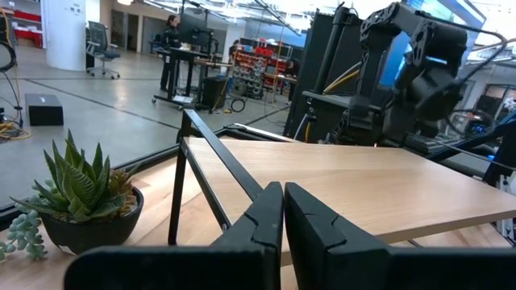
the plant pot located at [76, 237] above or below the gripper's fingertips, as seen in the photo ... below
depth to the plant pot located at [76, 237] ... 0.29 m
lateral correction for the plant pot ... left
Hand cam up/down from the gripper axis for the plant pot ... down
